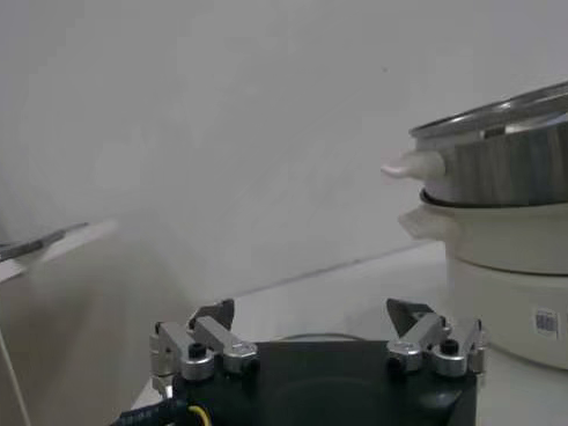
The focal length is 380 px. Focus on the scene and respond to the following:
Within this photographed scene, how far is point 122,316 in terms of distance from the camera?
769 millimetres

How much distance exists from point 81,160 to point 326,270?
20.00 inches

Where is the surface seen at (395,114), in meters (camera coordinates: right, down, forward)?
(0.195, -0.173, 0.669)

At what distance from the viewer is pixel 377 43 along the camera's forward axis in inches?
25.69

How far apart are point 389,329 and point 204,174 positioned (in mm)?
431

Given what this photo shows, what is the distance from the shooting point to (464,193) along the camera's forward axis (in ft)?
1.044

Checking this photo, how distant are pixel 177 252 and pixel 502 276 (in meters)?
0.578

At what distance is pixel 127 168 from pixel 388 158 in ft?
1.578

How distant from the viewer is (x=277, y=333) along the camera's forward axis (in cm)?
53.0

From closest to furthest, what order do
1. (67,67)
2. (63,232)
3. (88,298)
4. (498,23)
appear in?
(63,232)
(498,23)
(67,67)
(88,298)

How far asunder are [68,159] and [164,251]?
9.85 inches

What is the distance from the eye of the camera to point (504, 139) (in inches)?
10.67

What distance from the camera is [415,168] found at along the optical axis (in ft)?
1.109

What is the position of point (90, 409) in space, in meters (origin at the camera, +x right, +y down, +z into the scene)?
(-0.412, 0.418, 0.805)

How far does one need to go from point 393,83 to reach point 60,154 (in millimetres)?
627

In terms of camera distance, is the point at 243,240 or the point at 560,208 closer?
the point at 560,208

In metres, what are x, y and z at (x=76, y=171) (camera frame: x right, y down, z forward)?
(-0.394, -0.078, 0.727)

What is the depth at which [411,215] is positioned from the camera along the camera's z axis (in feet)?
1.304

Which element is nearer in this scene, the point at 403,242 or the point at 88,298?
the point at 403,242

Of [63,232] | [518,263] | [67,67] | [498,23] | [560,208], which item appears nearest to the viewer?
[560,208]

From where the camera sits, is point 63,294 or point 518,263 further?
point 63,294

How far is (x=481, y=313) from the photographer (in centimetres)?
34.4

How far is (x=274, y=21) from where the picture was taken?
2.162ft
